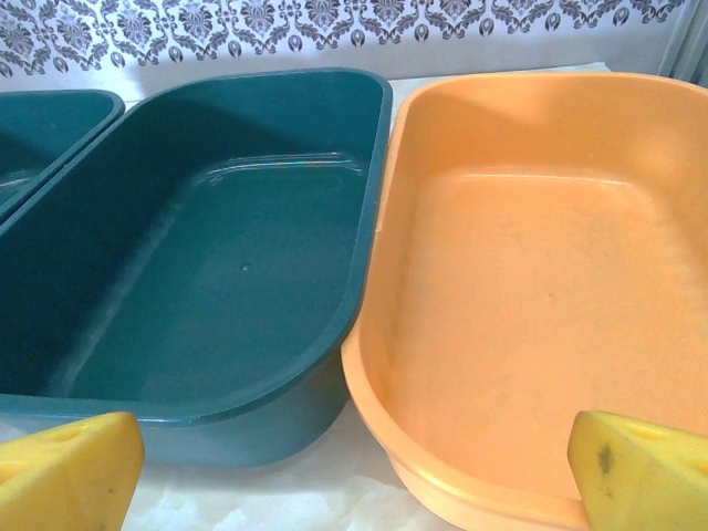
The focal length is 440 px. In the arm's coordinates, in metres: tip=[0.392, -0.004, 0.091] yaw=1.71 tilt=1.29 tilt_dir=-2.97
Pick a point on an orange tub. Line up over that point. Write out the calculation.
Orange tub: at (537, 288)
Where the gripper would land: below the picture
Gap right in the picture ≈ 0.085 m
Gap up in the picture ≈ 0.108 m
Picture right, in the arm's axes = (cos(yaw), sin(yaw)) = (cos(1.71), sin(1.71)) = (-0.139, 0.990)
Picture up, in the arm's axes = (-sin(yaw), cos(yaw)) = (-0.990, -0.139)
Move = gap right * picture right + gap up * picture up = 0.085 * (-0.139, 0.990) + 0.108 * (-0.990, -0.139) = (-0.119, 0.069) m
Goal = tip + move = (0.392, -0.004) + (-0.119, 0.069) = (0.273, 0.065) m
Length of the move = sqrt((-0.119)^2 + 0.069^2) = 0.138 m
Lined up before moving (within 0.02 m)? 0.138 >= 0.02, so no
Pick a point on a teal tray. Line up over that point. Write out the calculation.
Teal tray: at (183, 271)
Where the gripper would land: below the picture
Gap right in the picture ≈ -0.105 m
Gap up in the picture ≈ 0.138 m
Picture right, in the arm's axes = (cos(yaw), sin(yaw)) = (cos(1.71), sin(1.71)) = (-0.139, 0.990)
Picture up, in the arm's axes = (-sin(yaw), cos(yaw)) = (-0.990, -0.139)
Move = gap right * picture right + gap up * picture up = -0.105 * (-0.139, 0.990) + 0.138 * (-0.990, -0.139) = (-0.122, -0.123) m
Goal = tip + move = (0.392, -0.004) + (-0.122, -0.123) = (0.270, -0.127) m
Length of the move = sqrt((-0.122)^2 + (-0.123)^2) = 0.173 m
Lined up before moving (within 0.02 m)? 0.173 >= 0.02, so no
